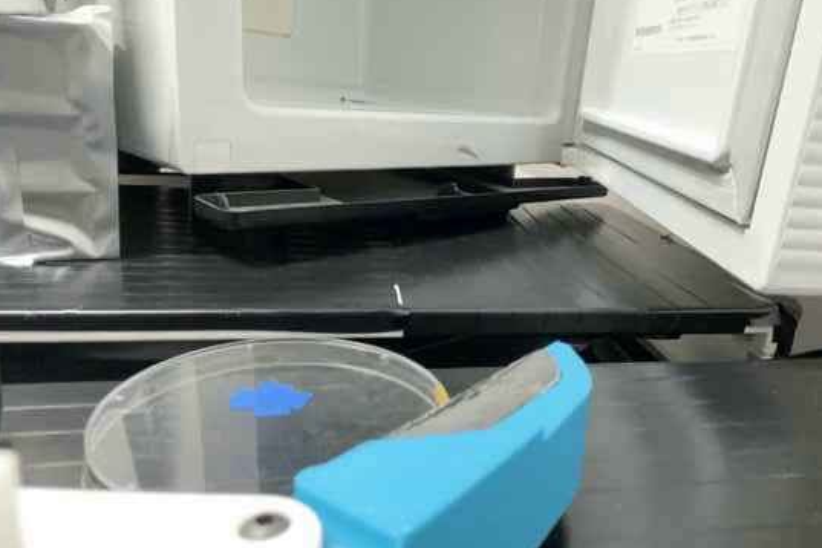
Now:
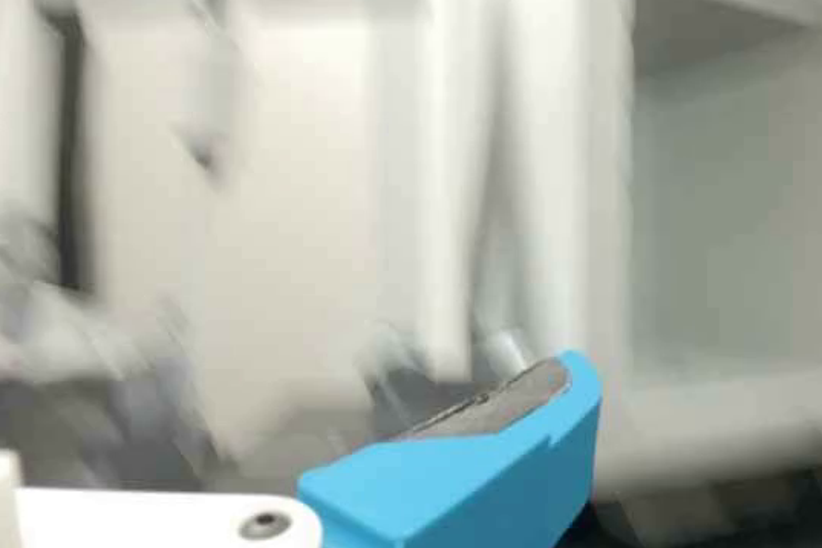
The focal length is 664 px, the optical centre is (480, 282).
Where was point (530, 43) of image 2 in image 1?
out of view
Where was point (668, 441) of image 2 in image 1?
[296, 146]
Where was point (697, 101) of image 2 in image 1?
out of view
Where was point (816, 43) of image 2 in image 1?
out of view
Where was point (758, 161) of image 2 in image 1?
out of view
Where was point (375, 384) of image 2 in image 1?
out of view
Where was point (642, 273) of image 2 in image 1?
[357, 6]
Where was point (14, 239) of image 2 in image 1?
out of view
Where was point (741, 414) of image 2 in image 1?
[389, 129]
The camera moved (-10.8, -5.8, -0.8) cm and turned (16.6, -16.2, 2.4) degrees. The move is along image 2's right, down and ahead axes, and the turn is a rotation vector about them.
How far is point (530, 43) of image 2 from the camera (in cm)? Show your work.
Match in image 1: out of view, so can't triangulate
Depth by eye ≈ 40.5 cm
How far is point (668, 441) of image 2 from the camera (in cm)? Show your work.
Match in image 1: (296, 146)
Lens distortion: small
With the camera's turn undone = (296, 146) rotated by (-16.6, 16.2, -2.4) degrees = (489, 347)
Parallax in x = 489 - 668 = -179 px
Pixels from centre = 489 - 480 = 9 px
Depth = (focal length * move right - pixels from centre * move ahead) / parallax = (664 * (-10.8) - 9 * (-0.8)) / (-179) = (-7171.2 - (-7.2)) / (-179) = -7164 / (-179) = 40.0 cm
